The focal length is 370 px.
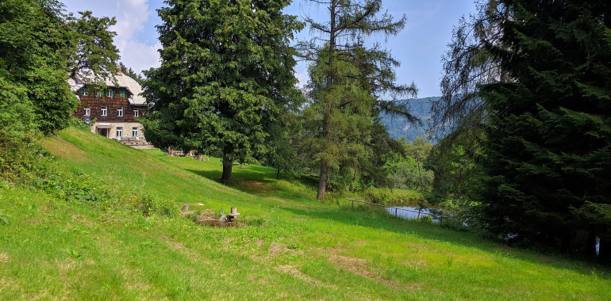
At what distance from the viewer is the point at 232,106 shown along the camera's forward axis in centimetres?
2300

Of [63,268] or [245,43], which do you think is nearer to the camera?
[63,268]

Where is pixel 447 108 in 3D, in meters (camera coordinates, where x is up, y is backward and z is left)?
(2.03, -17.88, -6.90)

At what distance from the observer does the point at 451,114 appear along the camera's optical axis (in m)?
17.8

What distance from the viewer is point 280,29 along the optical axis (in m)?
24.4

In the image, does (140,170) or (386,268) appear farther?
(140,170)

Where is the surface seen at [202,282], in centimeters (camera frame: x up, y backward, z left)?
(-210, -584, 164)

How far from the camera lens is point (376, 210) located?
71.5 feet

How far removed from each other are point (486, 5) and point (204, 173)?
23430 mm

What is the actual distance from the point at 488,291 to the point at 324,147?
1899 centimetres

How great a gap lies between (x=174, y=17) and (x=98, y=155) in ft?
31.2

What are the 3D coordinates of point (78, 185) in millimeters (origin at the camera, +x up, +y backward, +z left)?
(-1039, -10789, 6664)

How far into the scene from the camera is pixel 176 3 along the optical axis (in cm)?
2272

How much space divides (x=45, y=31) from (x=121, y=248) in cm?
1331

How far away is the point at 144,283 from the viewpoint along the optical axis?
17.1ft

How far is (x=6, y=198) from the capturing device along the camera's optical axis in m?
8.01

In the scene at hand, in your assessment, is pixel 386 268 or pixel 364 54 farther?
pixel 364 54

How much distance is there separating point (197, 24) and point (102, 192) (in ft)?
48.8

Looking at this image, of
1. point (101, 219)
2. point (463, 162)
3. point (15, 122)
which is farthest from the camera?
point (463, 162)

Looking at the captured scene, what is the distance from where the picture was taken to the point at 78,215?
855 cm

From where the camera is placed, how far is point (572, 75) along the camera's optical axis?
1053 cm

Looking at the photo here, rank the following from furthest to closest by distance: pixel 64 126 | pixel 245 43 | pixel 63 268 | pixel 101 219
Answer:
pixel 245 43 → pixel 64 126 → pixel 101 219 → pixel 63 268

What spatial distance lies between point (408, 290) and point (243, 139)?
16.8 meters
